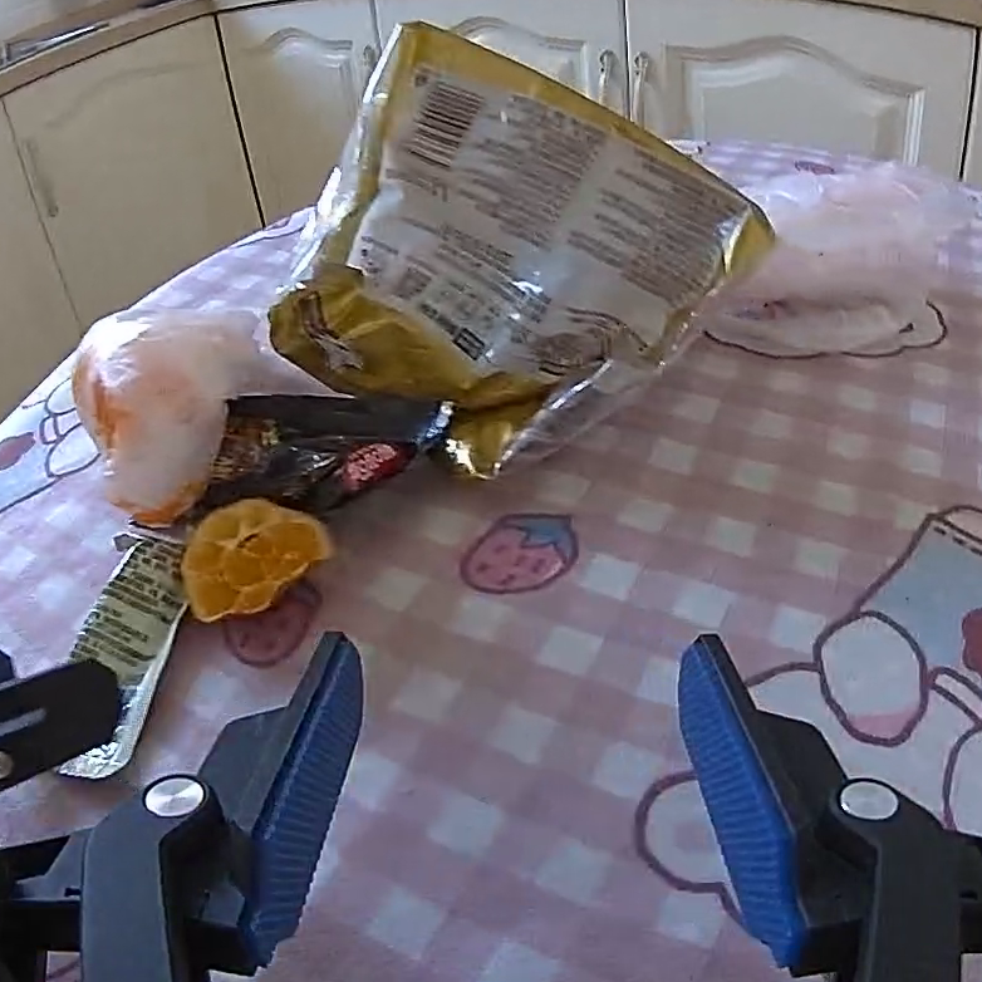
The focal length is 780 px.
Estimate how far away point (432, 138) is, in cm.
21.4
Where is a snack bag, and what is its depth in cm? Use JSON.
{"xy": [520, 269], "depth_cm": 20.9}
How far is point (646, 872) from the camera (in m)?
0.131
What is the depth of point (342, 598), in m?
0.193
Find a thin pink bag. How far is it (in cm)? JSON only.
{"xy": [847, 244], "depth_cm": 23.9}
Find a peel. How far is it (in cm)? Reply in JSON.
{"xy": [250, 564], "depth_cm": 18.8}
